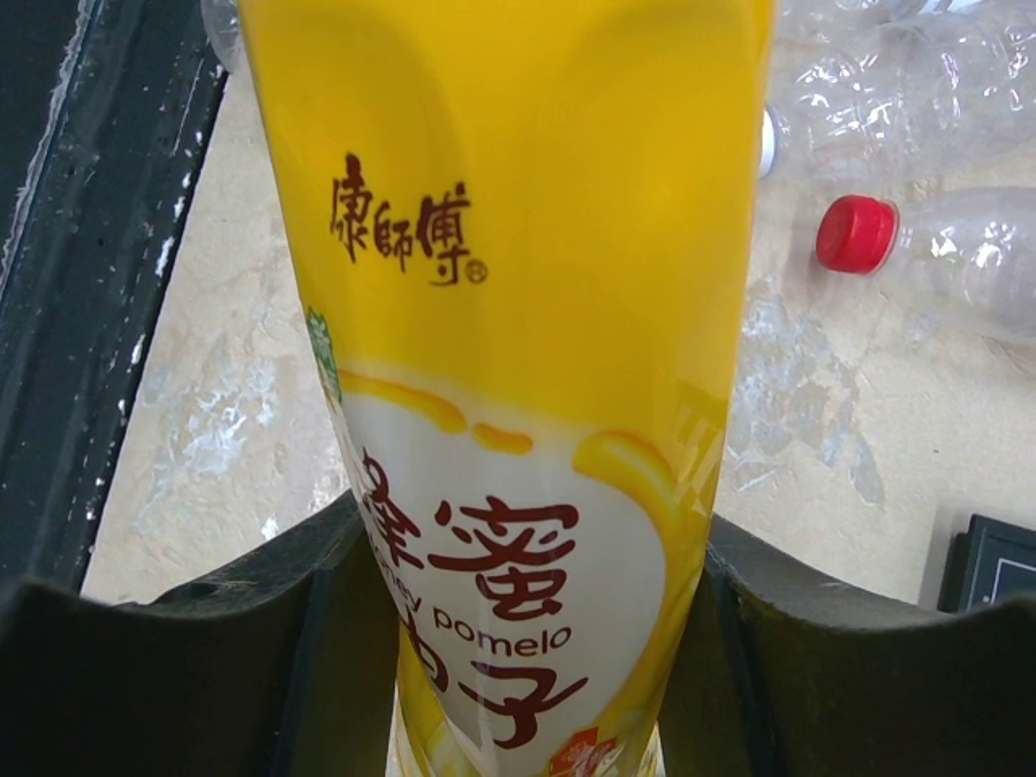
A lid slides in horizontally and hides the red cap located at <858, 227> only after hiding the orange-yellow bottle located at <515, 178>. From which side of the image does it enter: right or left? left
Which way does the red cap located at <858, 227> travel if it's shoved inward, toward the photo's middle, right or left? left
